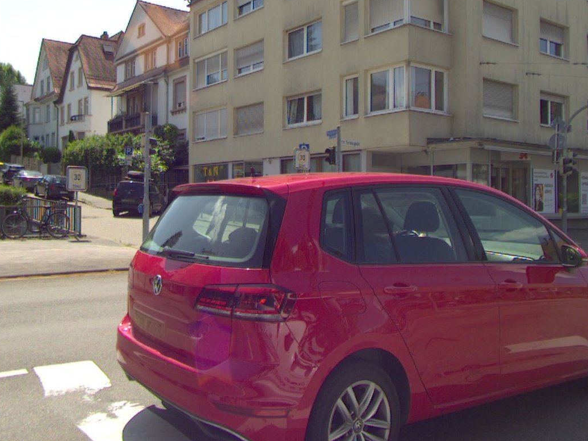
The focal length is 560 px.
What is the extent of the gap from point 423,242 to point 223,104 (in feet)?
89.2

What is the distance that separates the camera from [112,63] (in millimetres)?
53300

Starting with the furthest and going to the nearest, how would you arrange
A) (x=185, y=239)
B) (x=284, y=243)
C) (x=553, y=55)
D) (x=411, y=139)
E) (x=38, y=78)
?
(x=38, y=78)
(x=553, y=55)
(x=411, y=139)
(x=284, y=243)
(x=185, y=239)

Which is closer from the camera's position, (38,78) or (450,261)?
(450,261)

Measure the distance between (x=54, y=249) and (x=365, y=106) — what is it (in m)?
14.3

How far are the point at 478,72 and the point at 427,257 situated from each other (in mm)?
20858

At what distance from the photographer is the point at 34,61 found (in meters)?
62.2

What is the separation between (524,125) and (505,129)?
4.54 feet

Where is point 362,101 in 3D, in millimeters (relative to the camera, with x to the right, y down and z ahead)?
(2598, -4483, 22256)

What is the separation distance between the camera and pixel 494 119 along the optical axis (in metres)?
23.3

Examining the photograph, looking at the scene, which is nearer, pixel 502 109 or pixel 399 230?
pixel 399 230

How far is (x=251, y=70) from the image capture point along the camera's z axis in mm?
27323

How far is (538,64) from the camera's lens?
1007 inches

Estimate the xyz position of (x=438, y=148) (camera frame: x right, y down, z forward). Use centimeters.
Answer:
(538, -266, 2228)

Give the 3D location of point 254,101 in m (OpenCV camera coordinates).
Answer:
(-2.00, -5.71, 27.62)

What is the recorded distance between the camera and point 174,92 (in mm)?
38515

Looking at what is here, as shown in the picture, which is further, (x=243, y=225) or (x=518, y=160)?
(x=518, y=160)

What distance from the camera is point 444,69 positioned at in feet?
73.3

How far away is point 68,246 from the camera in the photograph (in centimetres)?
1214

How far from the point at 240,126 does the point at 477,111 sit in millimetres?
11321

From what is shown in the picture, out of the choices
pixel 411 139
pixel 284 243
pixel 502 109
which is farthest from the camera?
pixel 502 109

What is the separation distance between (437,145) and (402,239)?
19614 mm

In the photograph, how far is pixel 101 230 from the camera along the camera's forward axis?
3.24 metres
